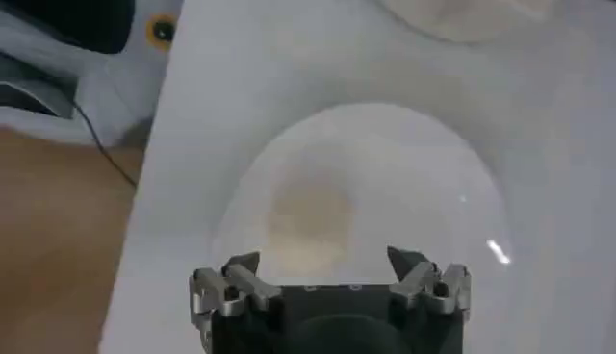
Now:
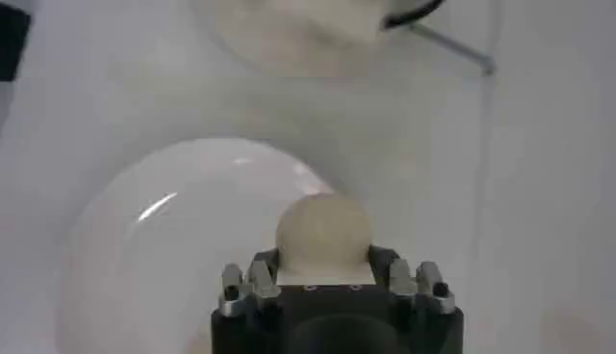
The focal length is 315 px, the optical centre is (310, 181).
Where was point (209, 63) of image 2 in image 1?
[355, 22]
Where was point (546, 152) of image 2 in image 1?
out of view
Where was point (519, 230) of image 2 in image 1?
out of view
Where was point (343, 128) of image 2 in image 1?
[489, 100]
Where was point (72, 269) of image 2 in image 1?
[228, 236]
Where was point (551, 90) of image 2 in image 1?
out of view
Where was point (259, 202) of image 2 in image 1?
[405, 176]
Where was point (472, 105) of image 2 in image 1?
out of view
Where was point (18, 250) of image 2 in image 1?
[176, 213]
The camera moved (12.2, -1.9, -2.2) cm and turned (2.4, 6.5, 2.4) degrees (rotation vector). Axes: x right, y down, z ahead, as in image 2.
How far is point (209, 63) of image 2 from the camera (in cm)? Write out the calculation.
Same point in image 1: (355, 22)
Lens distortion: small
Corrected for the turn = (355, 22) rotated by (-2.4, -6.5, -2.4) degrees = (312, 39)
Disparity in x = 312 - 209 = 103 px
Pixels from centre = 312 - 310 = 2 px
Depth = (focal length × move right - pixels from centre × move ahead) / disparity = (315 × 12.2 - 2 × (-2.2)) / 103 = (3843 - (-4.4)) / 103 = 3847.4 / 103 = 37.4 cm
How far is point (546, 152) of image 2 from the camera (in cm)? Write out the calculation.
Same point in image 1: out of view, so can't triangulate
Depth ≈ 52.1 cm
